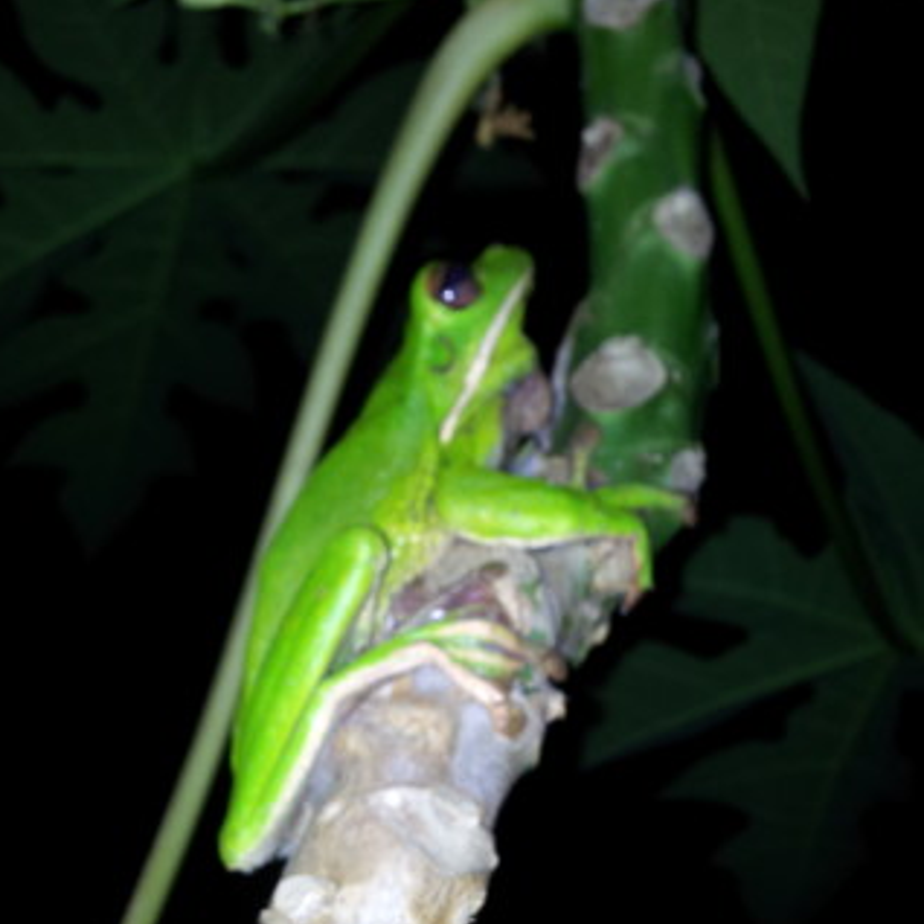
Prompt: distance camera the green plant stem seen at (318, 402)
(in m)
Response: 0.324 m

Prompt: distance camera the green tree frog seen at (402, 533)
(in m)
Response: 0.295 m

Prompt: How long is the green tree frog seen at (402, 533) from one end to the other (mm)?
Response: 92 mm

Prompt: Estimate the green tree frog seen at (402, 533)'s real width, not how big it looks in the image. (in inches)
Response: 1.8 in

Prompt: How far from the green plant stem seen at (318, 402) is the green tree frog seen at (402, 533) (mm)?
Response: 38 mm

